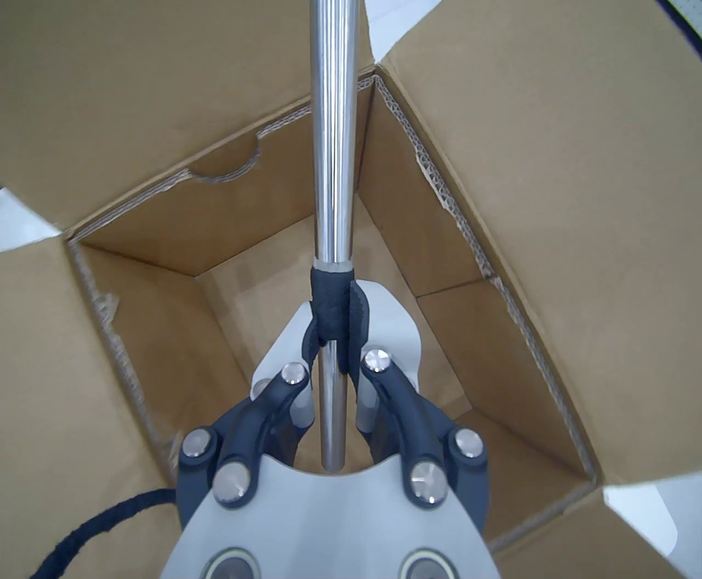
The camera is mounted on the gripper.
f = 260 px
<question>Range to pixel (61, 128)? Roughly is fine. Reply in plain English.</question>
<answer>In camera coordinates, pixel (61, 128) has a depth of 106mm.</answer>
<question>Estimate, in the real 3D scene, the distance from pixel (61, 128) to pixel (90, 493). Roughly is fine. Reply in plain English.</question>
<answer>Pixel (90, 493) lies at a distance from pixel (61, 128) of about 184mm.</answer>
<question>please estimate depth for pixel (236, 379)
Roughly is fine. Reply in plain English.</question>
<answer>From the viewpoint of this photo, pixel (236, 379) is 286mm away.</answer>
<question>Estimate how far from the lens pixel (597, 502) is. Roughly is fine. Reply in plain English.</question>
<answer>The estimated depth of pixel (597, 502) from the camera is 147mm.</answer>
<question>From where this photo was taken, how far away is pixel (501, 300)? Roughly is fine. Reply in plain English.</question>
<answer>The range from the camera to pixel (501, 300) is 157mm.</answer>
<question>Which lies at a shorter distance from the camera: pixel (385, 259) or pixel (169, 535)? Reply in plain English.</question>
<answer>Of pixel (385, 259) and pixel (169, 535), the camera is closer to pixel (169, 535).</answer>
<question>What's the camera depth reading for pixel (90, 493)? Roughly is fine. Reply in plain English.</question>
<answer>Pixel (90, 493) appears at a camera distance of 131mm.</answer>
